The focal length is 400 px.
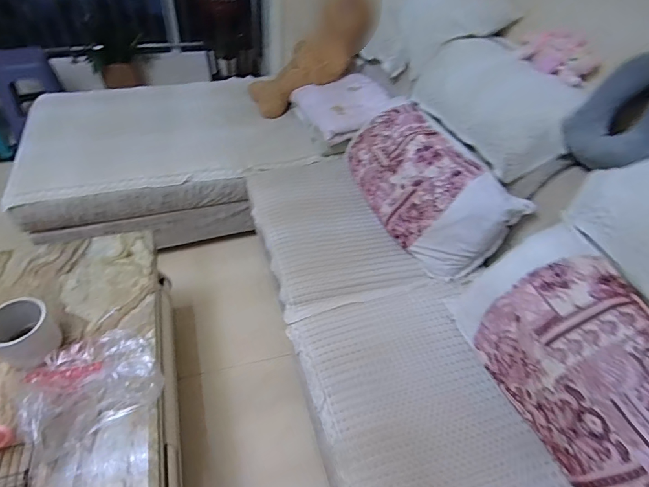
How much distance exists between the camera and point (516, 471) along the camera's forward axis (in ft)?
3.098

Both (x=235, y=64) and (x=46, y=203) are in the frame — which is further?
(x=235, y=64)

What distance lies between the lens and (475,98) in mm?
1421

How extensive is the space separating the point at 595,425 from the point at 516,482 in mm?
229

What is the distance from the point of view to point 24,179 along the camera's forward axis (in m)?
1.432

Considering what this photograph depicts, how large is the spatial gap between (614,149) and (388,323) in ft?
2.467

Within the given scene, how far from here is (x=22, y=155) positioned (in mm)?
1502

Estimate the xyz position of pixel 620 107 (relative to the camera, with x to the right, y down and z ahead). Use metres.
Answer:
(0.739, -0.340, 1.053)

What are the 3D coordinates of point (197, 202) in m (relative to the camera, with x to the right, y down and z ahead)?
(-0.540, -0.173, 1.641)

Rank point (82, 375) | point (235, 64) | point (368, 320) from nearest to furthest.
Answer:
1. point (82, 375)
2. point (368, 320)
3. point (235, 64)

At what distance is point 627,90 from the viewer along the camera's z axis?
3.606 ft

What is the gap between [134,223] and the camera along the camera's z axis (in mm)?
1600

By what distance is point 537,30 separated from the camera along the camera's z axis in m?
1.547

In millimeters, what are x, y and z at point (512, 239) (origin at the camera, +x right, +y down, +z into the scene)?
(587, -11, 1300)

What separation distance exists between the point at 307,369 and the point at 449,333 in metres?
0.426

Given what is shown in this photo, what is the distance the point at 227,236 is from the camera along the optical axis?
1.809 meters

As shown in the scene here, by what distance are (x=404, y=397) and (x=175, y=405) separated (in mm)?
667

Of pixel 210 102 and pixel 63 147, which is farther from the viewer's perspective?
pixel 210 102

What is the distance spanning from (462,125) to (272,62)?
4.320 ft

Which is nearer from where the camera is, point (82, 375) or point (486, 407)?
point (82, 375)

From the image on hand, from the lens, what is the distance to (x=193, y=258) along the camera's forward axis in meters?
1.781

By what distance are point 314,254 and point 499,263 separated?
57.3 cm

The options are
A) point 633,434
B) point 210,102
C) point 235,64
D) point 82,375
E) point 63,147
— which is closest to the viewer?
point 633,434
